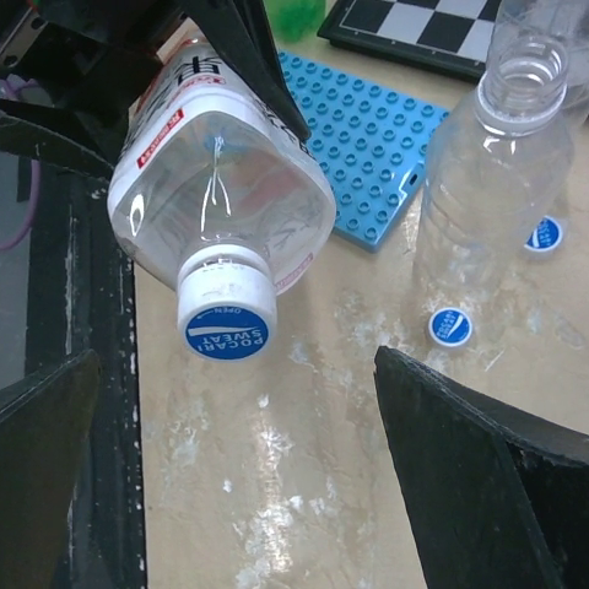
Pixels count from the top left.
- If this photo were printed on clear film and viewed from the back, would the small blue cap at (x=448, y=324) be on the left or right of the labelled bottle at (x=222, y=205)?
- left
- From the camera's view, which side of the labelled bottle at (x=222, y=205) should you push, right or left, to slide it toward the small blue cap at (x=448, y=324)?
- left
- Is it true that the small blue cap at (x=448, y=324) is closer to the camera than the labelled bottle at (x=222, y=205)?
- no
